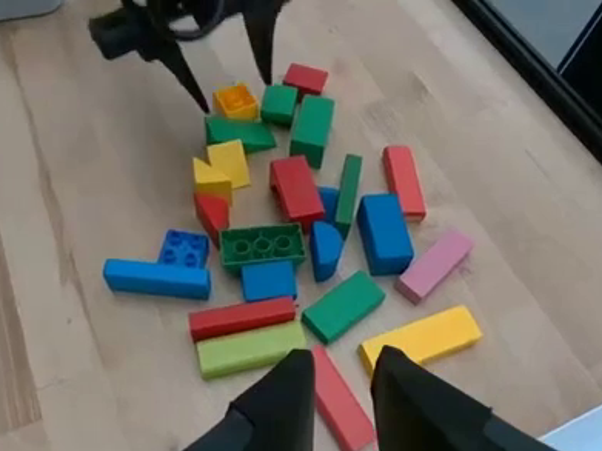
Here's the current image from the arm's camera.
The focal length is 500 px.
**If I'm looking into the lens and want the pink bar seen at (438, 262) moved next to the long green block seen at (314, 117), do I move it to my left or right?**
right

**If the long green block seen at (314, 117) stays put and the pink bar is nudged so they touch, which way is the pink bar nudged, left or right, as the camera sees it?**
left

**If the gripper needs to reach the stray blue block seen at (382, 225), does it go right or left from the camera's viewpoint?**
right

